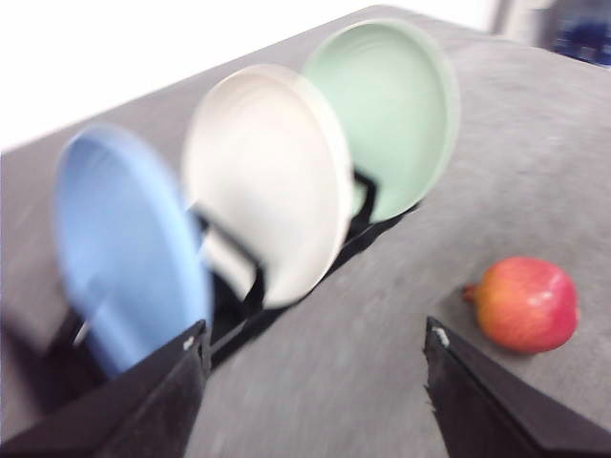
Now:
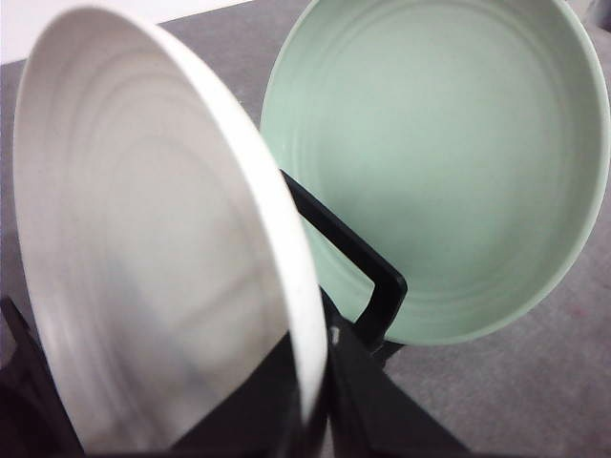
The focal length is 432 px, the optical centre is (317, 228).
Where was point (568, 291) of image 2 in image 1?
[477, 197]
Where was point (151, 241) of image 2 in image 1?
[259, 169]
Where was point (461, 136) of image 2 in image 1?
[395, 111]
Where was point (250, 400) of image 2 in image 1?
on the gripper
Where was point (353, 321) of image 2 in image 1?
[354, 216]
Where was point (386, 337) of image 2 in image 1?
[372, 220]
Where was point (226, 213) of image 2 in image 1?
[296, 143]
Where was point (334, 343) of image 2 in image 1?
on the gripper
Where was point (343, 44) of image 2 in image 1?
[328, 74]
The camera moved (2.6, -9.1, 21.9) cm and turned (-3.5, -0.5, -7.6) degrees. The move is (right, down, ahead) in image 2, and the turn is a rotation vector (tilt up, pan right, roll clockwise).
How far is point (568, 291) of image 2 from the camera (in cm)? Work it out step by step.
Match in image 1: (477, 197)
Lens distortion: small
Without the rotation = (477, 197) rotated by (3.5, 0.5, 7.6) degrees = (487, 192)
Shift in y = 192 - 291 = -99 px
Pixels from centre = 192 - 228 = -36 px
Depth = (focal length * move down - pixels from centre * move ahead) / shift = (432 * (-9.1) - (-36) * 21.9) / (-99) = (-3931.2 - (-788.4)) / (-99) = -3142.8 / (-99) = 31.7 cm
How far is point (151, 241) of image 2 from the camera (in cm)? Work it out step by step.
Match in image 1: (259, 169)
Lens distortion: small
Without the rotation = (259, 169) rotated by (3.5, 0.5, 7.6) degrees = (272, 135)
Shift in x = 272 - 151 = 121 px
Pixels from centre = 272 - 317 = -45 px
Depth = (focal length * move right - pixels from centre * move ahead) / shift = (432 * 2.6 - (-45) * 21.9) / 121 = (1123.2 - (-985.5)) / 121 = 2108.7 / 121 = 17.4 cm
